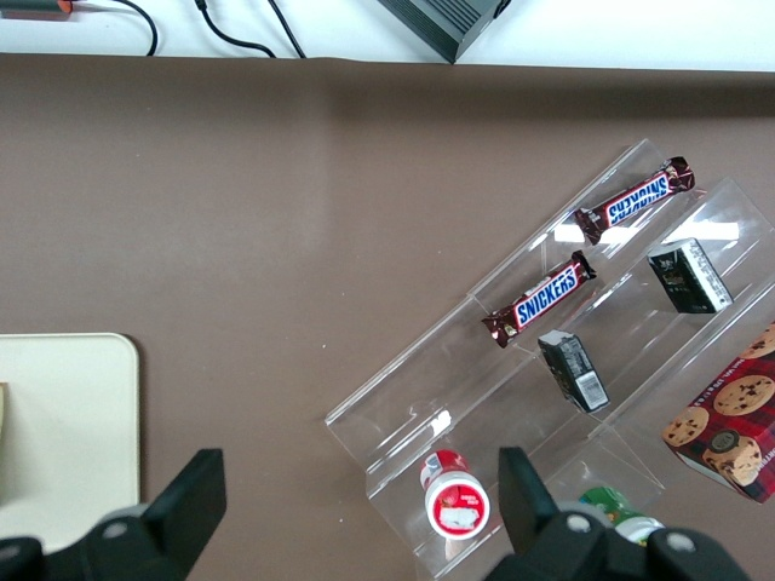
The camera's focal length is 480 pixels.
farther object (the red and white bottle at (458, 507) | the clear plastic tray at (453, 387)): The clear plastic tray.
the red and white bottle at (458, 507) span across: 4.8 cm.
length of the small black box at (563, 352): 8.1 cm.
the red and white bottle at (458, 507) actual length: 8.0 cm.
